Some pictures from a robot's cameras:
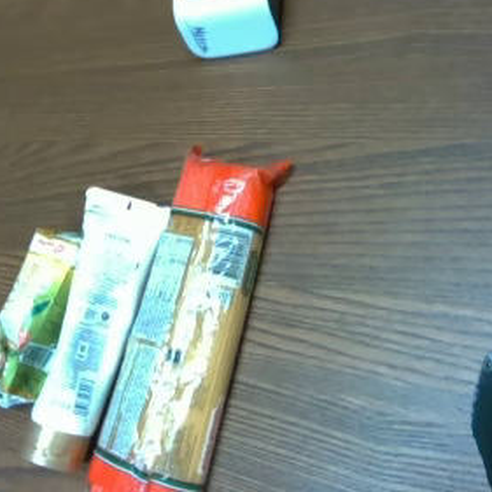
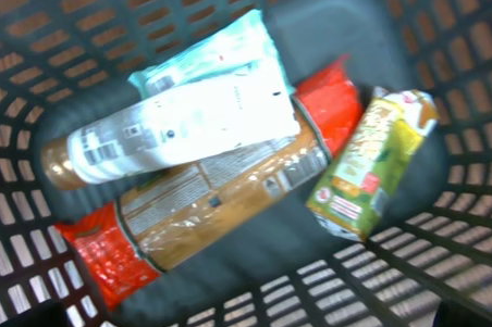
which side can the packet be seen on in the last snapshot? right
